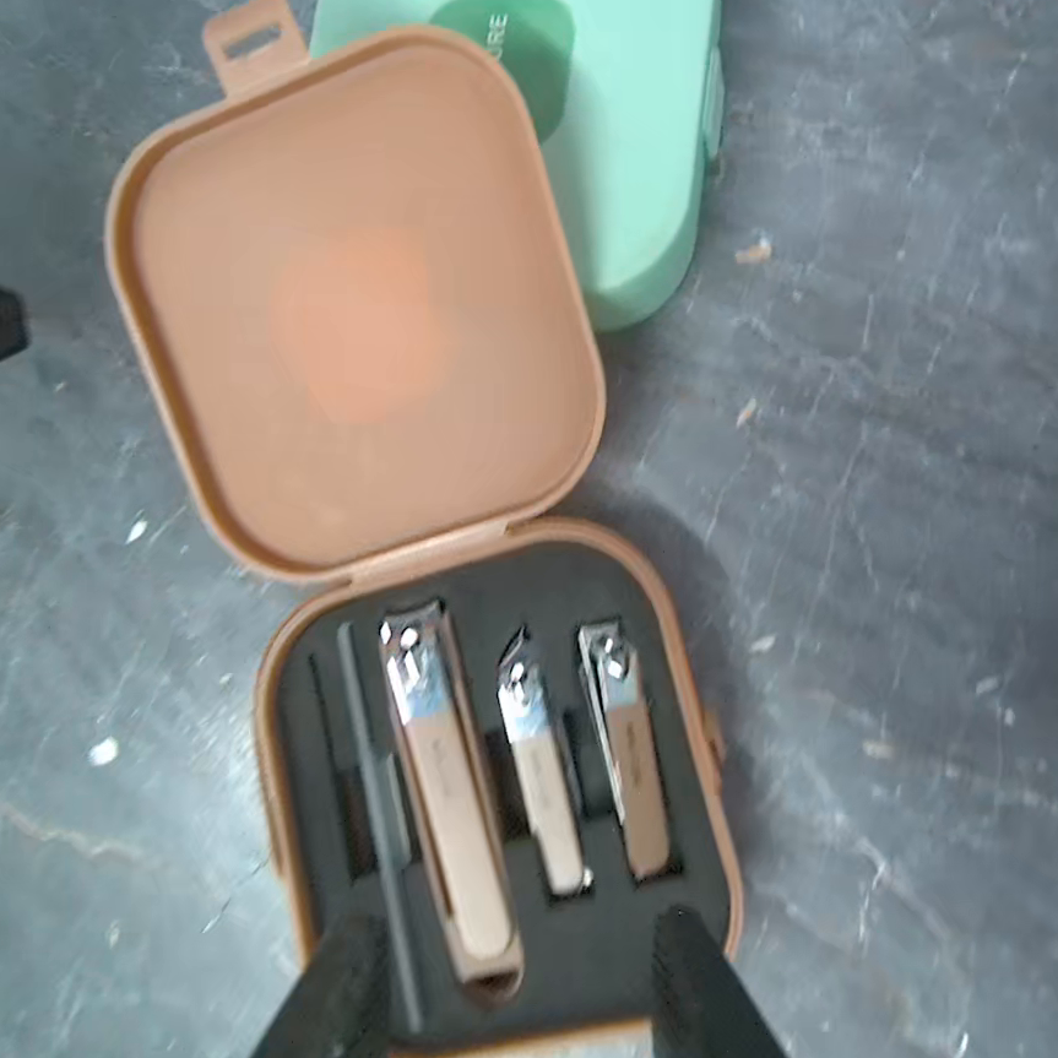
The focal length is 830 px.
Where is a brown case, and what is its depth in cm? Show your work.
Pixel: (342, 272)
Edges: (229, 549), (595, 447)
Apparent size = √((595 - 229)² + (549 - 447)²) = 380 px
Physical size ≈ 9.3 cm
Distance = focal length · physical size / apparent size = 830 · 9.3 / 380 = 20.3 cm
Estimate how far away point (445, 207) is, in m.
0.191
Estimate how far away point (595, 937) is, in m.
0.192
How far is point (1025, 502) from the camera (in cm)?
19.4
